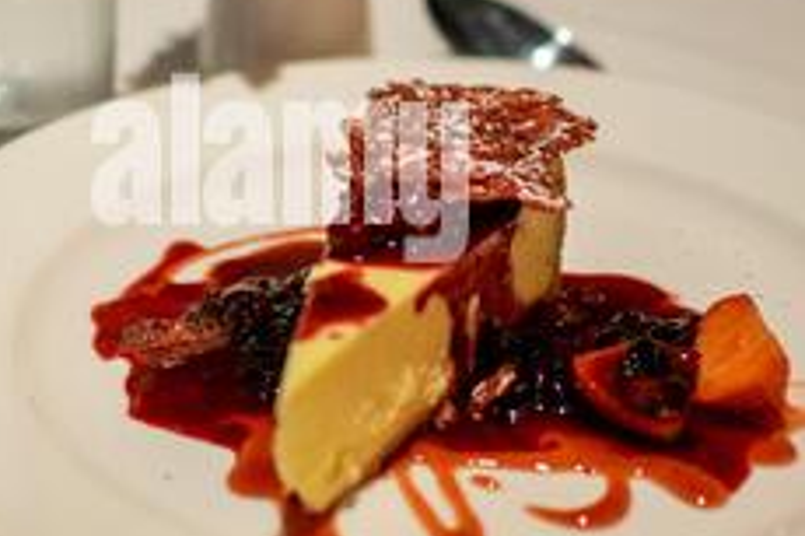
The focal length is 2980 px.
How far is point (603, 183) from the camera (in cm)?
78.5
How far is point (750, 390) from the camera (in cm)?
68.7
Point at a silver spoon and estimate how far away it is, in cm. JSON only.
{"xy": [502, 29], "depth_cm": 86.9}
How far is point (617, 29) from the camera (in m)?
0.894
